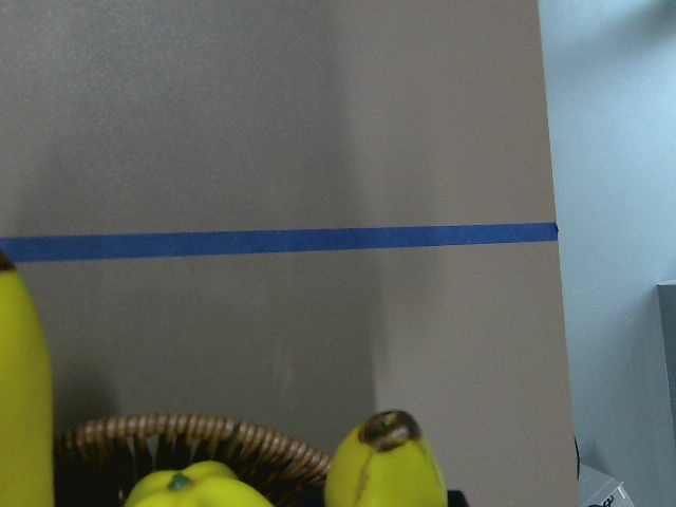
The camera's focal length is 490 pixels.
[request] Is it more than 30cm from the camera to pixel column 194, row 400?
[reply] No.
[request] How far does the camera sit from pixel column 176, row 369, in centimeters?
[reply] 20.6cm.
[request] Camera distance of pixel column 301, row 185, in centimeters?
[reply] 22.8cm.
